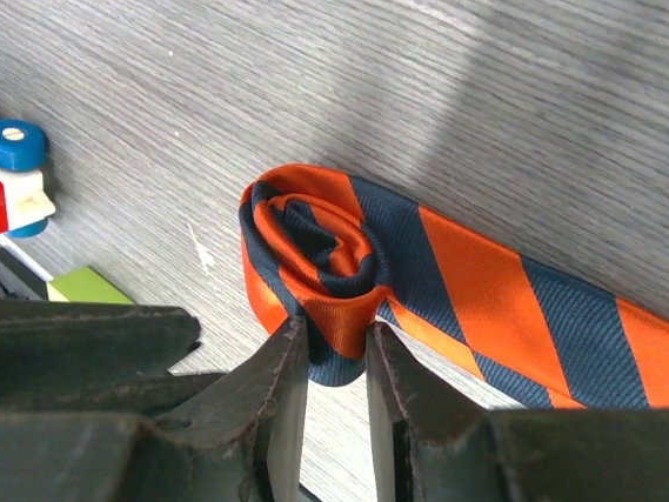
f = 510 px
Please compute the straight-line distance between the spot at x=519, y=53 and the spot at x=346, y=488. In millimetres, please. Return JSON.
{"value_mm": 200}
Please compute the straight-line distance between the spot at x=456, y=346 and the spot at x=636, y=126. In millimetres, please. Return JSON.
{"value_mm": 74}
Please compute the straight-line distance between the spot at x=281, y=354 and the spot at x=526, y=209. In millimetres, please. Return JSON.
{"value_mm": 74}
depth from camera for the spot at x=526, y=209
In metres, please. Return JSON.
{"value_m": 0.132}
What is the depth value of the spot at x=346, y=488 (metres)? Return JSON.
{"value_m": 0.235}
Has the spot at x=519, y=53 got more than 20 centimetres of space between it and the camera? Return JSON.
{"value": false}
